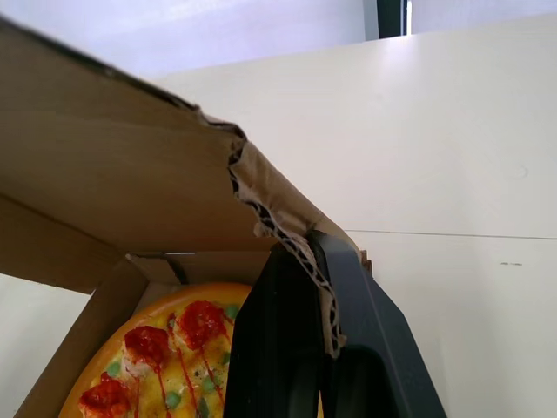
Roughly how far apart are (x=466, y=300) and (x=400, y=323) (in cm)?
17.9

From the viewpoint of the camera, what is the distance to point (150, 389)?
203 millimetres

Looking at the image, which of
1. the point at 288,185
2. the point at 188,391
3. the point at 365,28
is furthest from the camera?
the point at 365,28

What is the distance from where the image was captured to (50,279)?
0.219 meters

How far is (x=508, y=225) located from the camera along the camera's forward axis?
9.59 inches

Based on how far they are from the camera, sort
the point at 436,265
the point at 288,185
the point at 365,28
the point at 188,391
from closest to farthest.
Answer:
the point at 288,185 → the point at 188,391 → the point at 436,265 → the point at 365,28

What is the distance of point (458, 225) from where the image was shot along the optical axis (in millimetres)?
255

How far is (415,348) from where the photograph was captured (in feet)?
0.209

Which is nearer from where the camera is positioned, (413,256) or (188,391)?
(188,391)

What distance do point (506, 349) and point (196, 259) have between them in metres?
0.200

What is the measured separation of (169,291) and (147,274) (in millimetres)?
22

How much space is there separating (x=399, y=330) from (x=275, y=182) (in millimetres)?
38

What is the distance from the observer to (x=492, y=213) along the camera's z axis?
254mm

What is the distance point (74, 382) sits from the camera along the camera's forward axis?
0.224 meters

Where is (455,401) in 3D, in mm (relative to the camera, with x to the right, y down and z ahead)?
(93, 100, 178)

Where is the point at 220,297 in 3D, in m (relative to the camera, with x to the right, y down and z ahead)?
(-0.040, 0.058, 0.231)

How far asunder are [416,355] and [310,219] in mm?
37

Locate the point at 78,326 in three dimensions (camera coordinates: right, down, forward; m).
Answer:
(-0.137, 0.078, 0.232)

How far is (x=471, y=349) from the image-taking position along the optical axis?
0.194 metres

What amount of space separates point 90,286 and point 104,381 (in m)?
0.067

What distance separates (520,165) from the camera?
278 mm

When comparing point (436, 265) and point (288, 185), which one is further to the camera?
point (436, 265)

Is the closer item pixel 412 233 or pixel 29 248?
pixel 29 248
